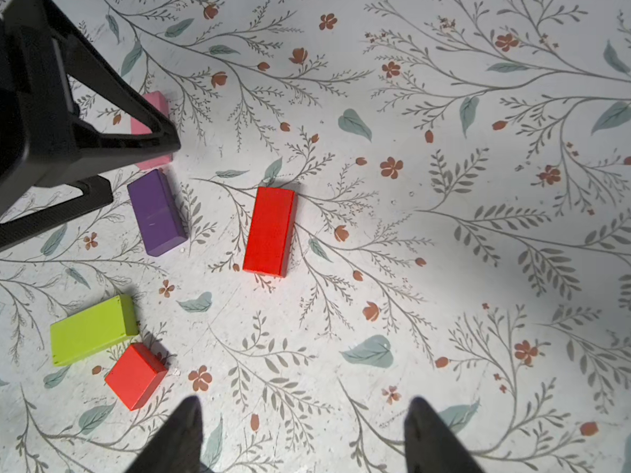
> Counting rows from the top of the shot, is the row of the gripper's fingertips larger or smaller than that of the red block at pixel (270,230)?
Larger.
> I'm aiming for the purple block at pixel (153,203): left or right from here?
Left.
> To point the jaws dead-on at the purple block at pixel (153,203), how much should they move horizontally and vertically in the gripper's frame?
4.9 inches left, 1.3 inches down.
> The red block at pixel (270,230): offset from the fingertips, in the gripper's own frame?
1.1 inches left, 1.6 inches down, 6.5 inches forward.
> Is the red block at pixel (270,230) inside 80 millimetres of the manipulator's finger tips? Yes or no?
No
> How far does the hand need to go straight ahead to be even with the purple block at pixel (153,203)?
Approx. 7.7 inches.
